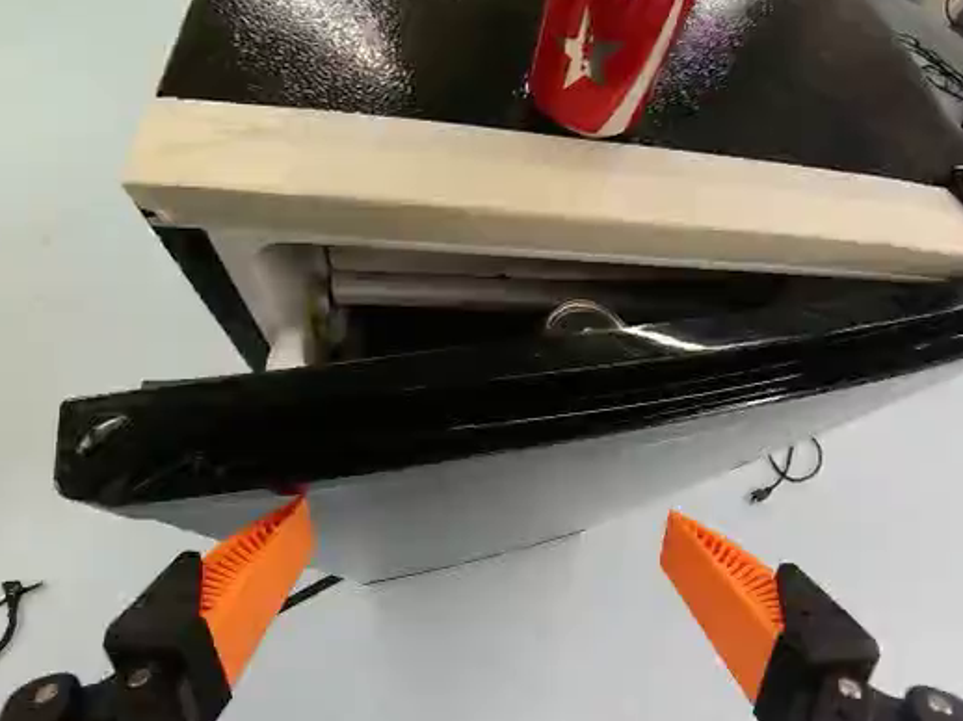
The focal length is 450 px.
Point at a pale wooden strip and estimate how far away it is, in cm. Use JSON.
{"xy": [547, 183], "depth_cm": 20.7}
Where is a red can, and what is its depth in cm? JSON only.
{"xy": [614, 39], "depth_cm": 17.8}
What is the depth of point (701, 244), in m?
0.220
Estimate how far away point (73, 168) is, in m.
1.055
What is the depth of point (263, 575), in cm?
14.2
